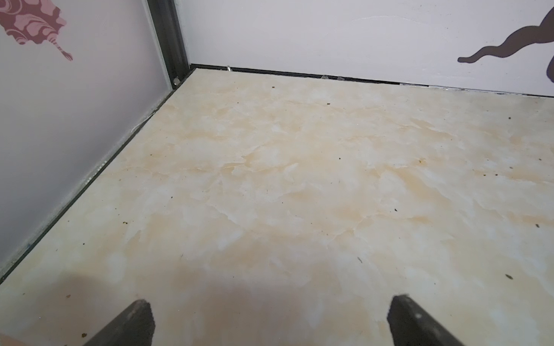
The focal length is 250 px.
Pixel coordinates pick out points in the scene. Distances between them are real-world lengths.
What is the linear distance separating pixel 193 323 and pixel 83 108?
277 millimetres

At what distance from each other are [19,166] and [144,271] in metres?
0.18

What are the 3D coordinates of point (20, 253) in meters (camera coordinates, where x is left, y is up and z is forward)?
(0.248, -0.072, 0.238)

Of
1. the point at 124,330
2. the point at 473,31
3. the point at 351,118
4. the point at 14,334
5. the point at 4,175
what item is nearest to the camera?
the point at 124,330

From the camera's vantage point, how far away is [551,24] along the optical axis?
0.35 meters

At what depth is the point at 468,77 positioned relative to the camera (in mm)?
399

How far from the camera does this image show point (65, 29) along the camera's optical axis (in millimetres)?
269

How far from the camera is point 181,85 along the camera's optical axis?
0.40 m

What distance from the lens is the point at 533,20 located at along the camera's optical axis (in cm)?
35.0

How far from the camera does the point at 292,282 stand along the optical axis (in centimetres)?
18.7

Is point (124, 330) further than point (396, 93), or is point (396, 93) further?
point (396, 93)

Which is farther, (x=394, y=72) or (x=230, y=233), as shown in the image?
(x=394, y=72)

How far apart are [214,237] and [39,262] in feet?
0.45

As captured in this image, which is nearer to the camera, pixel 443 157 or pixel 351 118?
pixel 443 157

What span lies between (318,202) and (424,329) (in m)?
0.16

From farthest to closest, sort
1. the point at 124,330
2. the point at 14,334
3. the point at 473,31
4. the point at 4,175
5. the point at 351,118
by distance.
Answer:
the point at 473,31, the point at 351,118, the point at 4,175, the point at 14,334, the point at 124,330

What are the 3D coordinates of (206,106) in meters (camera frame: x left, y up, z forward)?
(0.099, 0.088, 0.350)

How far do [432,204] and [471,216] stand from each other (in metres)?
0.03

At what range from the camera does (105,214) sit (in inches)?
8.90

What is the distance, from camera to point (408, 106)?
34.6cm

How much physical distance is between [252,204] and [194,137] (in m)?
0.12

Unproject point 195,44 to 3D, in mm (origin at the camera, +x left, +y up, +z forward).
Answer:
(145, 213, 443)

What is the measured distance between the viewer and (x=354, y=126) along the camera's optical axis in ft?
1.04
